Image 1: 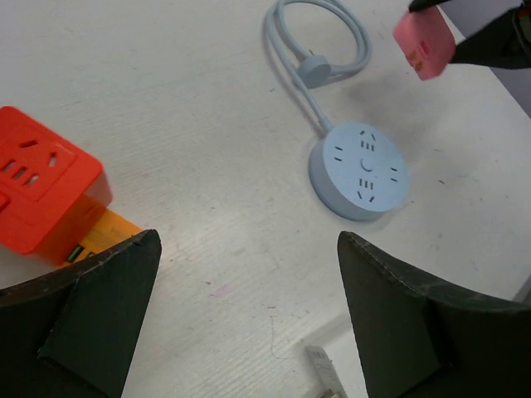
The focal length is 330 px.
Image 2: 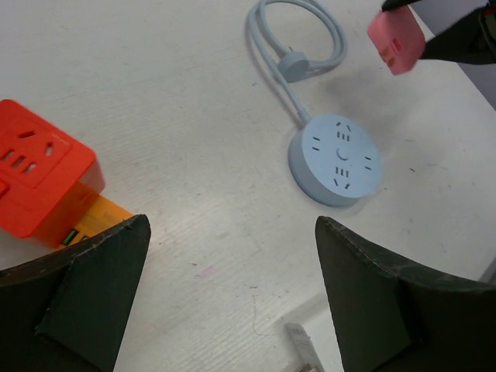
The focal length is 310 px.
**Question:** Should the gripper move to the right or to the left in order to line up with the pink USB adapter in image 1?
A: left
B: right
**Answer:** B

